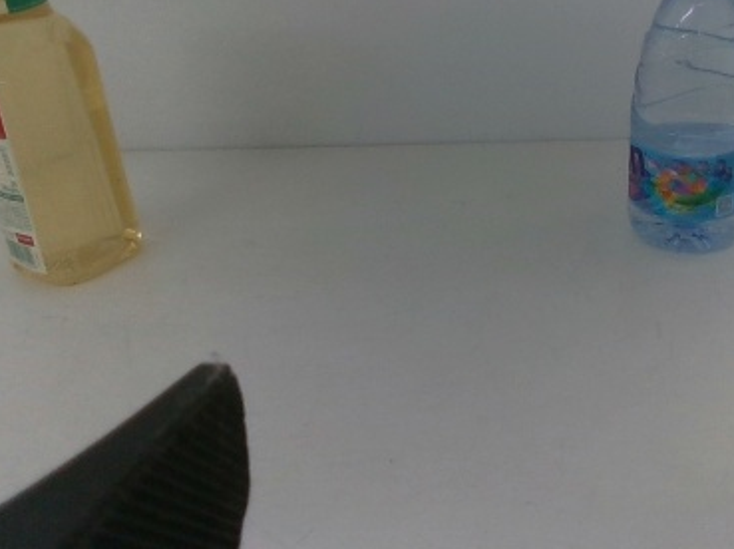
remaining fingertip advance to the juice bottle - 33.4 centimeters
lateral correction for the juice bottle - left
